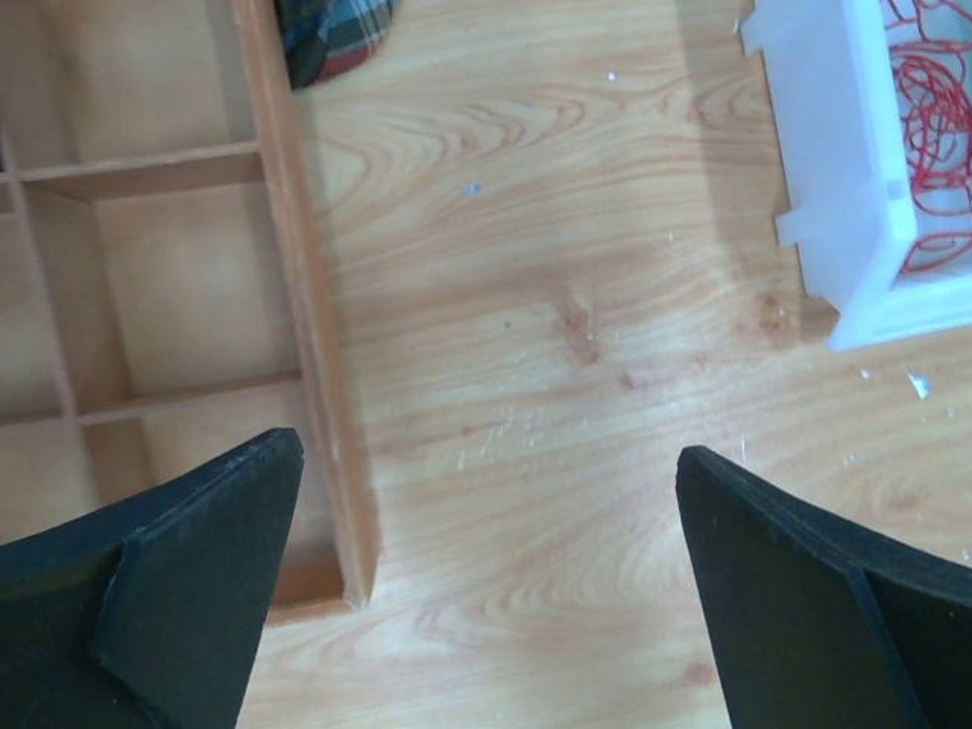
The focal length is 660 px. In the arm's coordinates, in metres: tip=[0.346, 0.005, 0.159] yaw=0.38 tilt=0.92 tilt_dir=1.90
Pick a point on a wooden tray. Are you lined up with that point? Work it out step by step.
Wooden tray: at (87, 327)
Going straight down, the gripper lands at: (469, 425)
Error right in the picture ≈ -0.145 m
Error up in the picture ≈ 0.038 m
Picture right, in the arm's axes = (cos(yaw), sin(yaw)) = (cos(0.38), sin(0.38)) = (0.929, 0.371)
Picture up, in the arm's axes = (-sin(yaw), cos(yaw)) = (-0.371, 0.929)
Move = error right * picture right + error up * picture up = -0.145 * (0.929, 0.371) + 0.038 * (-0.371, 0.929) = (-0.149, -0.018) m
New position = tip + move = (0.346, 0.005) + (-0.149, -0.018) = (0.197, -0.013) m
Distance to move = sqrt((-0.149)^2 + (-0.018)^2) = 0.150 m
Lined up (within 0.02 m)? 0.150 >= 0.02, so no
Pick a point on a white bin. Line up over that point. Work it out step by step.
White bin: at (855, 224)
Going straight down, the gripper lands at: (469, 425)
Error right in the picture ≈ 0.146 m
Error up in the picture ≈ 0.082 m
Picture right, in the arm's axes = (cos(yaw), sin(yaw)) = (cos(0.38), sin(0.38)) = (0.929, 0.371)
Picture up, in the arm's axes = (-sin(yaw), cos(yaw)) = (-0.371, 0.929)
Move = error right * picture right + error up * picture up = 0.146 * (0.929, 0.371) + 0.082 * (-0.371, 0.929) = (0.105, 0.130) m
New position = tip + move = (0.346, 0.005) + (0.105, 0.130) = (0.451, 0.135) m
Distance to move = sqrt(0.105^2 + 0.130^2) = 0.167 m
Lined up already (within 0.02 m)? 0.167 >= 0.02, so no
